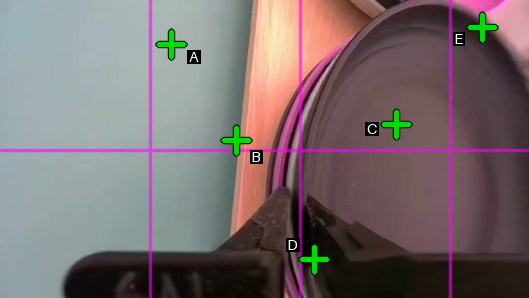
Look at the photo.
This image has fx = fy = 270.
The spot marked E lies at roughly 147 millimeters from the camera.
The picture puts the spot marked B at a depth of 194 millimeters.
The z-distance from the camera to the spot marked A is 180 millimeters.
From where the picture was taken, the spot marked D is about 85 millimeters away.
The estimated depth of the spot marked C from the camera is 143 millimeters.
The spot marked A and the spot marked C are 150 millimeters apart.
